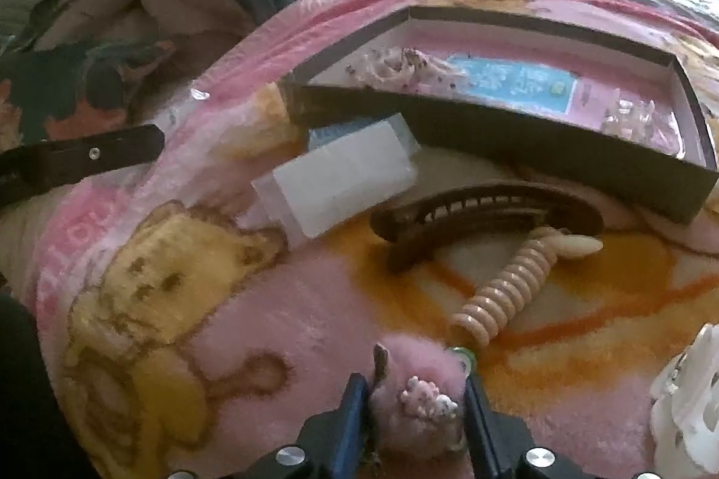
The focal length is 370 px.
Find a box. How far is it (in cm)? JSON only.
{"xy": [561, 143], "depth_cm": 18.0}
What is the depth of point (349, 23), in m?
0.424
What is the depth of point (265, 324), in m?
0.156
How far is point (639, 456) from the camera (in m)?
0.110
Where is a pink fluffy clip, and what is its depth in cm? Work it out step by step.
Position in the image: (419, 381)
Endpoints: (416, 458), (417, 337)
Apparent span = √((417 - 416)² + (458 - 337)²) = 121 px
Actual span ≈ 3.9 cm
Distance from the camera = focal length × actual span / apparent span = 370 × 3.9 / 121 = 11.9 cm
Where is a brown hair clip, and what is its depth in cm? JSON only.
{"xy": [433, 222], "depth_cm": 15.7}
